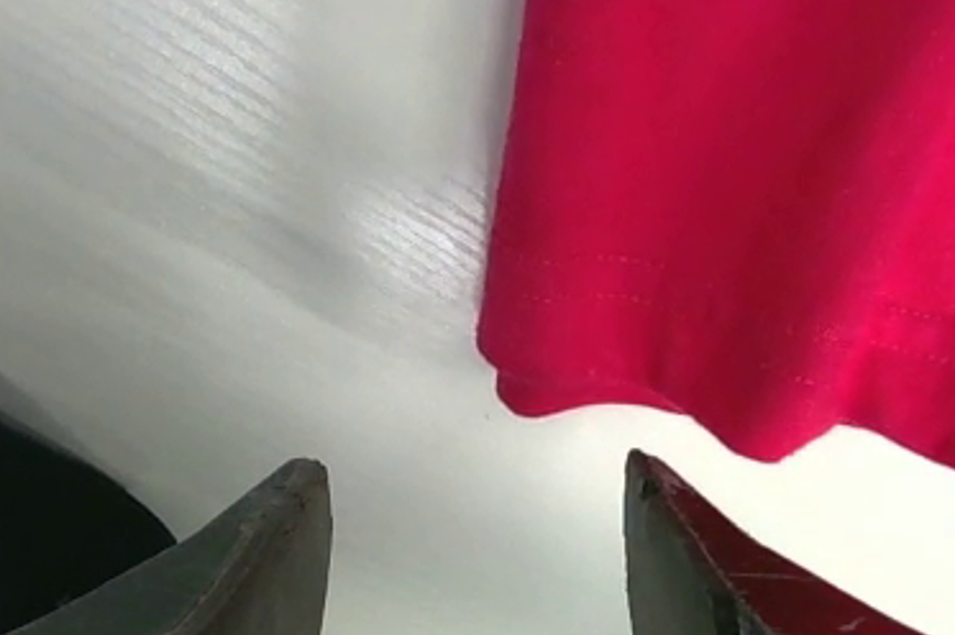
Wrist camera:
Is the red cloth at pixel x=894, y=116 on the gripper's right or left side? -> Right
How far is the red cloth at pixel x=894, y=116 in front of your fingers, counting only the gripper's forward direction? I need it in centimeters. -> 3.5 cm
